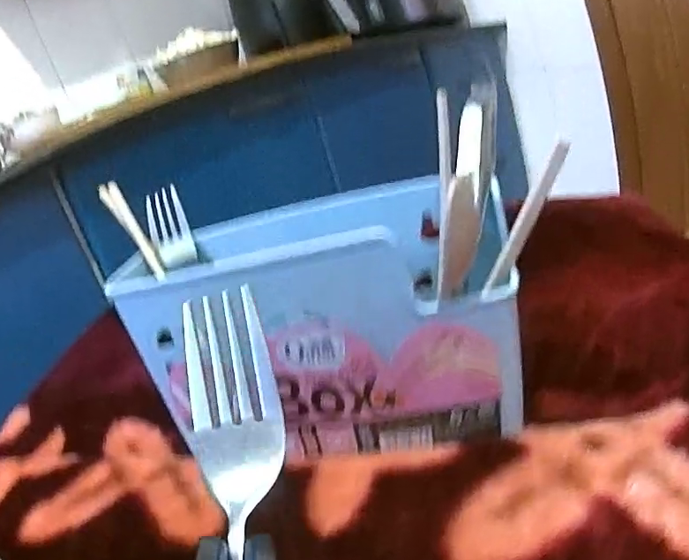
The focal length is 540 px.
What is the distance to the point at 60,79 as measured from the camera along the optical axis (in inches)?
42.38

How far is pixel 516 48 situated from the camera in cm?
138.4

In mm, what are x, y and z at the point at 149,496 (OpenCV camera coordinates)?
(-101, 112, 252)

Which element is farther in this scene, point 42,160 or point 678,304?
point 42,160

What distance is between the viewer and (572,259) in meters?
0.386

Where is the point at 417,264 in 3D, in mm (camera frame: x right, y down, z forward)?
(38, -9, 282)

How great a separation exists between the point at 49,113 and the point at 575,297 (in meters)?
0.888

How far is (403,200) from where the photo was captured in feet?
0.883

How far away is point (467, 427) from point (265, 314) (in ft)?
0.358

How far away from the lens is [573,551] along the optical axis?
0.568 ft

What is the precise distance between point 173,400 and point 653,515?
0.778 ft

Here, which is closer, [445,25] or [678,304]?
[678,304]

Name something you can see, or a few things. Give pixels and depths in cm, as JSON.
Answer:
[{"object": "light blue utensil box", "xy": [370, 261], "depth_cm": 21.7}, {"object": "steel fork", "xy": [233, 412], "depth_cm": 13.2}]

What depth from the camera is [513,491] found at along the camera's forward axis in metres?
0.208

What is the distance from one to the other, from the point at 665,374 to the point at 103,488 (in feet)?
1.081

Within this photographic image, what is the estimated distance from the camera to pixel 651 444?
0.207 m

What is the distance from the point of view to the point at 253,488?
121mm

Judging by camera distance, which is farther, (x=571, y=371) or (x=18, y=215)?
(x=18, y=215)
